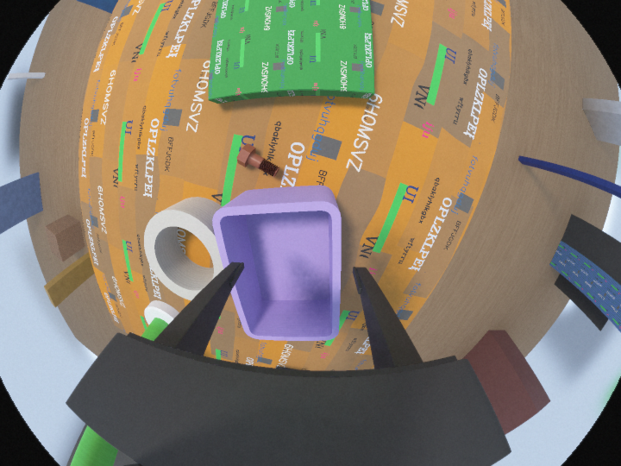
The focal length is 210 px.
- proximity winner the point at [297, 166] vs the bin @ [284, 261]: the point at [297, 166]
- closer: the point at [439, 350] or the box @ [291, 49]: the box @ [291, 49]
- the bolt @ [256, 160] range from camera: 18.3 cm
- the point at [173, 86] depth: 16.1 cm
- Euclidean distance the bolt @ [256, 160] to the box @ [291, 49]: 10.8 cm
